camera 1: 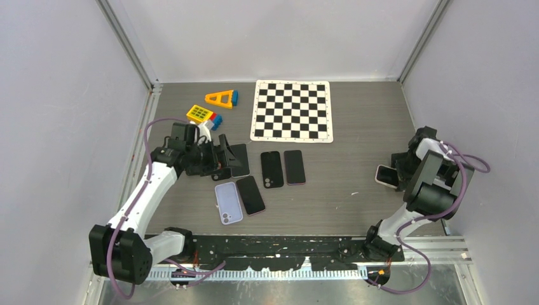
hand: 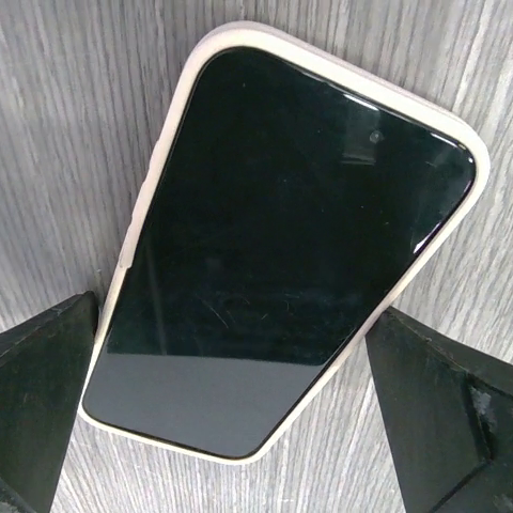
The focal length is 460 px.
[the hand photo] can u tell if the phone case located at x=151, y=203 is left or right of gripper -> left
